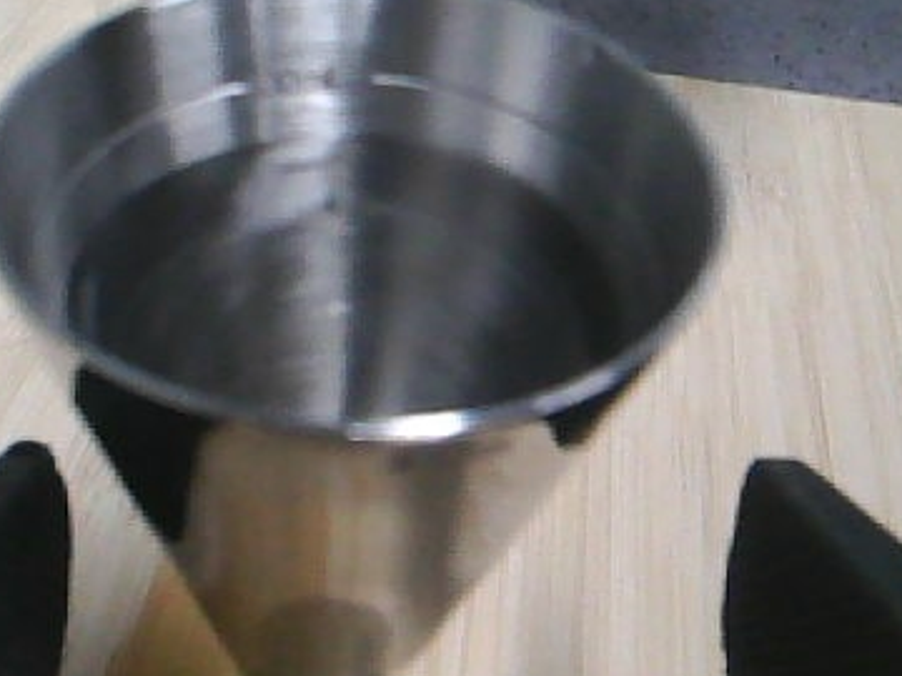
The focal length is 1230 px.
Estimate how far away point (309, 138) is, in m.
0.104
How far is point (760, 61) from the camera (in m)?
0.352
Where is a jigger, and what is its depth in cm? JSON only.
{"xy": [349, 236], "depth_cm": 10.7}
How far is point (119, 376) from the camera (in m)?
0.069
